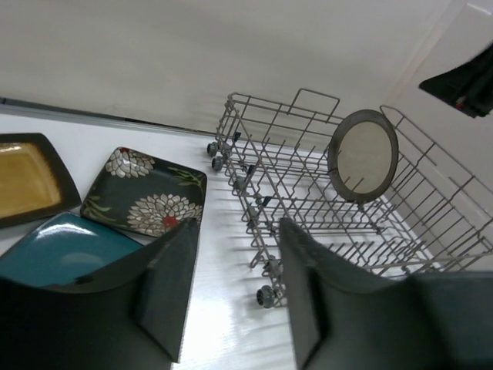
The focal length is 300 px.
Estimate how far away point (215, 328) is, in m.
0.437
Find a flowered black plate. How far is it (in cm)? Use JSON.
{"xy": [142, 193], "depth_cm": 55.1}
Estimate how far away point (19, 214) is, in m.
0.427
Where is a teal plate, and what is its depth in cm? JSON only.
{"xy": [71, 246], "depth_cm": 41.4}
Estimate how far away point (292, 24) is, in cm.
68.9
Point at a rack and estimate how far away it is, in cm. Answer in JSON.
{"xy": [430, 223], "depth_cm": 85.4}
